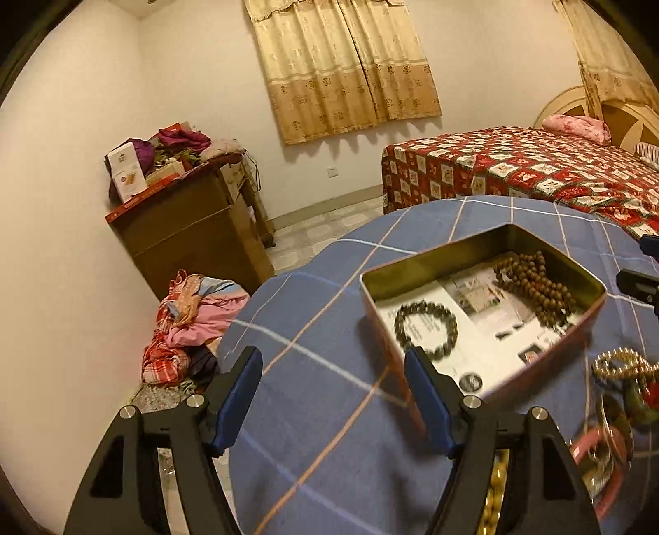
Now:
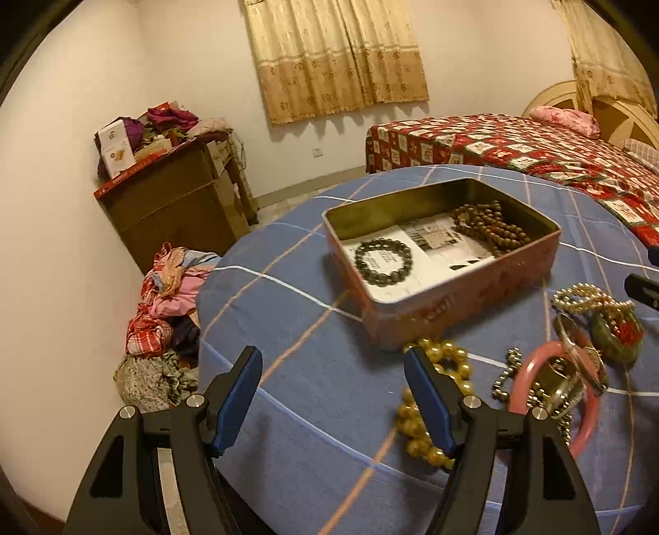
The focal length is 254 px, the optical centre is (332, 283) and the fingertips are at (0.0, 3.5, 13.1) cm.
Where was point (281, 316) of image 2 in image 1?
[319, 399]
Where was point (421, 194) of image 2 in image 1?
[463, 247]
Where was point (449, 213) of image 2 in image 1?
[490, 263]
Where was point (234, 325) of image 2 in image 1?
[266, 410]
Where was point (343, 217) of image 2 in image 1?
[378, 273]
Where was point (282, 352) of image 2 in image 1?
[324, 446]
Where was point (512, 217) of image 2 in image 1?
[554, 270]
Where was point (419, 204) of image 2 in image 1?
[458, 255]
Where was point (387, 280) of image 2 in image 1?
[431, 356]
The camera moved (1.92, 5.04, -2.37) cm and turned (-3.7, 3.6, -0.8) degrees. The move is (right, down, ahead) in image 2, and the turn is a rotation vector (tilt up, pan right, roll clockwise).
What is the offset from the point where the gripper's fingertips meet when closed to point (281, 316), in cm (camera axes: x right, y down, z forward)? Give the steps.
In image 1: (319, 399)
Lens distortion: too large to triangulate
Depth by eye ≈ 20.8 cm
Right of the camera = (x - centre x) * depth / focal length = (281 - 332) * 20.8 / 254 = -4.2 cm
Down from the camera = (y - centre y) * depth / focal length = (316 - 283) * 20.8 / 254 = 2.7 cm
Offset = (right, down, depth) - fingertips = (-4.2, 2.7, 20.8) - (0.0, 3.5, 13.1) = (-4.2, -0.8, 7.7) cm
Between the fingers? no
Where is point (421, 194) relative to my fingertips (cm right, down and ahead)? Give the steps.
In image 1: (463, 247)
Lens distortion: too large to triangulate
Depth by eye ≈ 27.1 cm
Right of the camera ≈ 10.5 cm
Down from the camera ≈ -10.4 cm
Offset = (right, down, depth) - fingertips = (10.5, -10.4, 27.1) - (0.0, 3.5, 13.1) = (10.5, -13.9, 14.0) cm
Between the fingers? no
